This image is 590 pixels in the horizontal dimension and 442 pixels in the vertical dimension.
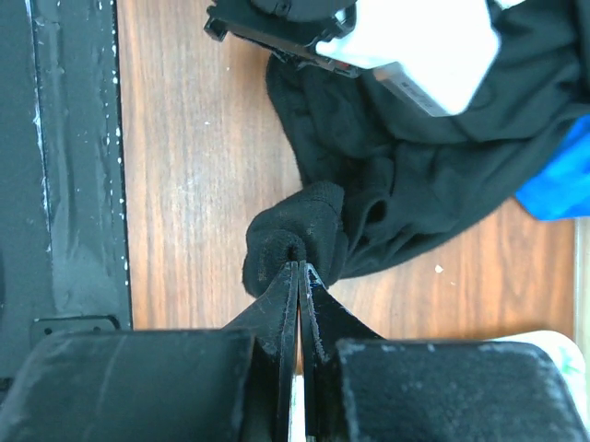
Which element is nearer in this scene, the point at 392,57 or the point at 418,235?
the point at 392,57

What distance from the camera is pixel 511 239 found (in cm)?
34.8

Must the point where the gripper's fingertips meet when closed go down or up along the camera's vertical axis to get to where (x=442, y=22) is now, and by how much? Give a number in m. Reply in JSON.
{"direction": "up", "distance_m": 0.098}

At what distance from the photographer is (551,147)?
0.29 m

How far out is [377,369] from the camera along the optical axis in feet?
0.10

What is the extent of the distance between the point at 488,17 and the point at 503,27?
0.520ft

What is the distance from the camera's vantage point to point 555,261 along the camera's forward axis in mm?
356

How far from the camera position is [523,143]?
0.953 feet

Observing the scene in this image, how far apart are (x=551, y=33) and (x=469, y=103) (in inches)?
2.85

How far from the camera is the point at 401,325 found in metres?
0.35

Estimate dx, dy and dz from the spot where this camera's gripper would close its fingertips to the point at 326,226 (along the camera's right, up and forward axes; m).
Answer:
(0.012, 0.018, 0.016)

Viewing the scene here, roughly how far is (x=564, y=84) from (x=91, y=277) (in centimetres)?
41.3

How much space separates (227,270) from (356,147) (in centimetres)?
15.5

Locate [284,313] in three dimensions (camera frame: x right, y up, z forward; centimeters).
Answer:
(-0.4, -2.2, 9.1)

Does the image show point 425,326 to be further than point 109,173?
Yes

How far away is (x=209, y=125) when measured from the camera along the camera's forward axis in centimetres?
30.8

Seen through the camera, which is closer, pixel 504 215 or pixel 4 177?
pixel 4 177

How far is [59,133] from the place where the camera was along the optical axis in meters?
0.29

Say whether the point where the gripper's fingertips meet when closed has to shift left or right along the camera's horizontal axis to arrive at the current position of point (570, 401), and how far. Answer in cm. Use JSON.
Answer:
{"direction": "right", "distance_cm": 2.4}

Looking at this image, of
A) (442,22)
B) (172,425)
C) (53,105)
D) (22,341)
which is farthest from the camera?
(22,341)

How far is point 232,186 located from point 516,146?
23.7 cm

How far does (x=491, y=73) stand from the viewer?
0.903 feet

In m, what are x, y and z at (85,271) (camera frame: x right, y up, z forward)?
(-0.188, -0.039, 0.311)

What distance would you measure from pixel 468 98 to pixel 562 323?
1.051 feet

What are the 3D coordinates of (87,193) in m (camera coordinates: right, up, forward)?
(-0.181, 0.028, 0.303)

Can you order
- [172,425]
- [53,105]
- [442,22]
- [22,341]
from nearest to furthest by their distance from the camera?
1. [172,425]
2. [442,22]
3. [53,105]
4. [22,341]

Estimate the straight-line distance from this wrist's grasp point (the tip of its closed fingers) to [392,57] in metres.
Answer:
0.09
